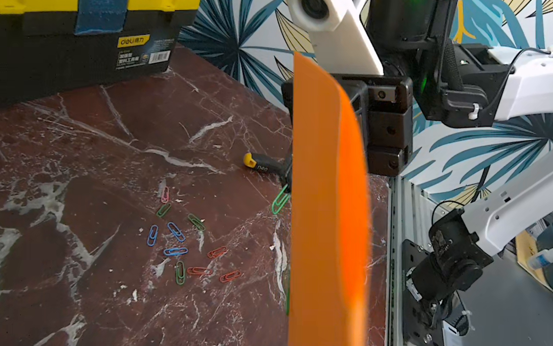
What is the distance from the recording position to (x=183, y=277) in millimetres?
418

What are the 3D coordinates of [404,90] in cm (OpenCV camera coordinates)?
(9.2, -5.5, 23.3)

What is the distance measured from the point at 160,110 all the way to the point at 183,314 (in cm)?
33.1

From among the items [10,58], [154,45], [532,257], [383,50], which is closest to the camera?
[383,50]

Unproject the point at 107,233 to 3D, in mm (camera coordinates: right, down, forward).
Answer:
(-182, 63, 420)

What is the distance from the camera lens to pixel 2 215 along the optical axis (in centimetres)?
39.1

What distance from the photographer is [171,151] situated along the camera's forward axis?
55.0 centimetres

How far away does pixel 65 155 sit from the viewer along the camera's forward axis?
46.8 centimetres

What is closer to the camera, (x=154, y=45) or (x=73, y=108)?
(x=73, y=108)

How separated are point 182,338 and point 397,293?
1.098 ft

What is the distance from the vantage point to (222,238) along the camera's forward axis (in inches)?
18.80

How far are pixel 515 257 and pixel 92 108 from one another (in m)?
0.942

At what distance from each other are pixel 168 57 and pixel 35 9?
24.9 cm

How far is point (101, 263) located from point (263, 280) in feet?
0.594

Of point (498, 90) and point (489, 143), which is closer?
point (498, 90)

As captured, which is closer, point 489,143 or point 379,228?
point 379,228

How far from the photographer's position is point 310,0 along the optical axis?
215mm

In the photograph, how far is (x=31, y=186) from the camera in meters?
0.424

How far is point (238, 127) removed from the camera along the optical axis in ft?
2.174

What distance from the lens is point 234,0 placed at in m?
0.740

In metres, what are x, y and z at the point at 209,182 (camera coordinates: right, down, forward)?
(-0.094, 0.013, 0.538)

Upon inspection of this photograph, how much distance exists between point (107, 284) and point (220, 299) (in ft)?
0.376

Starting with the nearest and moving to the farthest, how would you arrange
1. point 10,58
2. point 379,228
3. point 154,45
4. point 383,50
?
point 383,50, point 10,58, point 154,45, point 379,228
